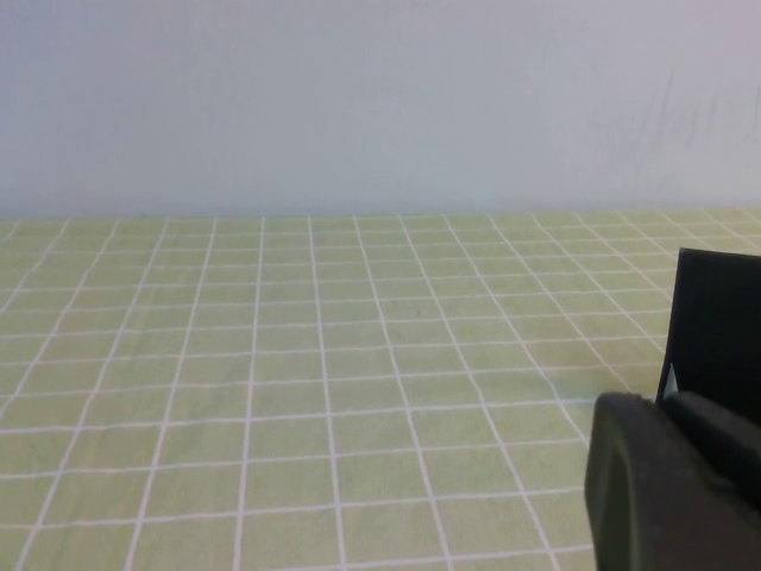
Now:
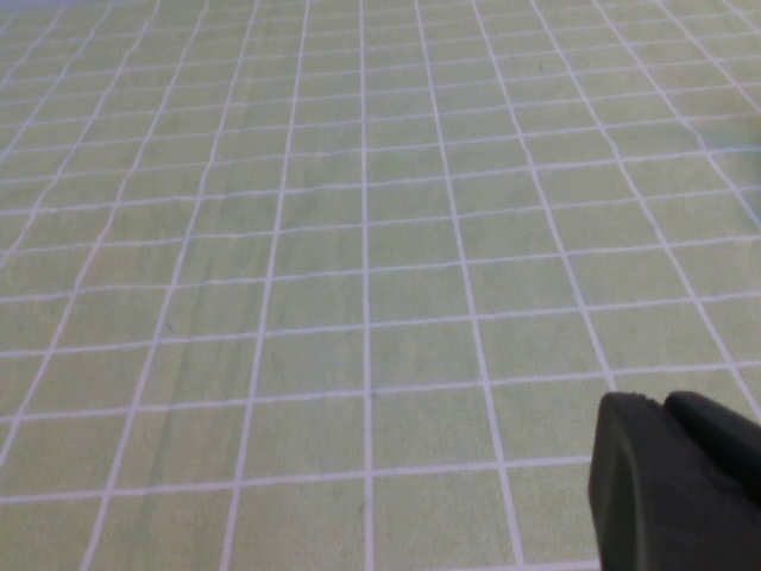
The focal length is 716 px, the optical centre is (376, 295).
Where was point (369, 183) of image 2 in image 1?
[253, 418]
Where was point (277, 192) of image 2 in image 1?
[160, 424]
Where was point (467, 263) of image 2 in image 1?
[341, 507]
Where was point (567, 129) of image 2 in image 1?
[439, 372]
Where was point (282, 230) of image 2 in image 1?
[159, 466]
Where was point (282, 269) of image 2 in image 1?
[155, 510]
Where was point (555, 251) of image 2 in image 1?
[425, 496]
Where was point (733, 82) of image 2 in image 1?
[582, 336]
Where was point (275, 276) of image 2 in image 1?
[146, 517]
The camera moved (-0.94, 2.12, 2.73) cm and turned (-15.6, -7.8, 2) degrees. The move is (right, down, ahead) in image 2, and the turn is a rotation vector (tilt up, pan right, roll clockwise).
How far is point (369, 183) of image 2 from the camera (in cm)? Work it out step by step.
Match in image 1: (253, 418)
Lens distortion: small
Corrected for the turn = (253, 418) rotated by (15.6, 7.8, -2) degrees = (354, 223)
Parallax in y = 223 − 183 = 40 px
Pixels from centre = 223 − 295 = -72 px
Depth = (focal length × move down − pixels from centre × move ahead) / parallax = (716 × 2.12 − (-72) × 2.73) / 40 = (1517.92 − (-196.56)) / 40 = 1714.48 / 40 = 42.9 cm
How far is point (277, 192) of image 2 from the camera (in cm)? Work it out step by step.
Match in image 1: (160, 424)
Lens distortion: small
Corrected for the turn = (160, 424) rotated by (15.6, 7.8, -2) degrees = (266, 232)
Parallax in y = 232 − 192 = 40 px
Pixels from centre = 232 − 295 = -63 px
Depth = (focal length × move down − pixels from centre × move ahead) / parallax = (716 × 2.12 − (-63) × 2.73) / 40 = (1517.92 − (-171.99)) / 40 = 1689.91 / 40 = 42.2 cm
